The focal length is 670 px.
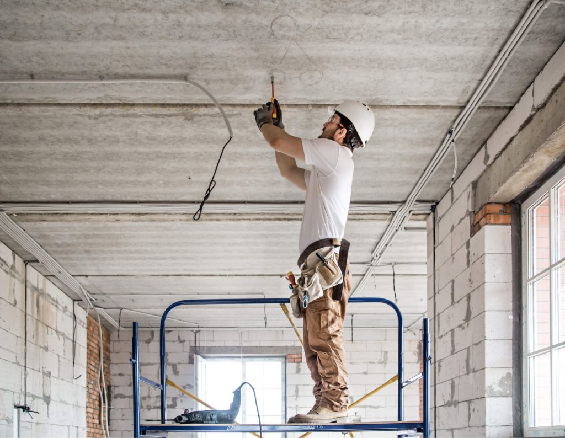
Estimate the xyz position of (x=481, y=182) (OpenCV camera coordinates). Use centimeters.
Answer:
(143, -26, 482)

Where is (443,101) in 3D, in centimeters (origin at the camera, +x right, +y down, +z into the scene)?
(102, -74, 424)

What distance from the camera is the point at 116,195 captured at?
5797 mm

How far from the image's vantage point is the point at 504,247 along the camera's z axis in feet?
15.1

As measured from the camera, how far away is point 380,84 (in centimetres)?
402

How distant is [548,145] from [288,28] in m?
1.59

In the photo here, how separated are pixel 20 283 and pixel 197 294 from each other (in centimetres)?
261

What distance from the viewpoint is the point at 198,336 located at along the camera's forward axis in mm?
12078

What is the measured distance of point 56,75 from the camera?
3.88 m

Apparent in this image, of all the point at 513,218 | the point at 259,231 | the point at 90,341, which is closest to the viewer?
the point at 513,218

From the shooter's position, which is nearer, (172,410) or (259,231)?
(259,231)

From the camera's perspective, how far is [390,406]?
12023 millimetres

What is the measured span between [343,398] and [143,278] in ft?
17.8

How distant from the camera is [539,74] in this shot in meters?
3.84

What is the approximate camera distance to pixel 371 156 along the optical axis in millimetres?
5055

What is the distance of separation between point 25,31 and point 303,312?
2.03 meters

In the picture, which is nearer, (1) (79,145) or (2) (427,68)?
(2) (427,68)

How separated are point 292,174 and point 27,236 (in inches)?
150

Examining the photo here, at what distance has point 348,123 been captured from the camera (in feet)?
11.7

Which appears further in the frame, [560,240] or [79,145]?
[79,145]

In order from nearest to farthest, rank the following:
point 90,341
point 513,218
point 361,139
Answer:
point 361,139 < point 513,218 < point 90,341

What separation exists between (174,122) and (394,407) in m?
8.87

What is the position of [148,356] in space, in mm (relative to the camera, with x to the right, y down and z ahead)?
(-2392, 2451, 11969)
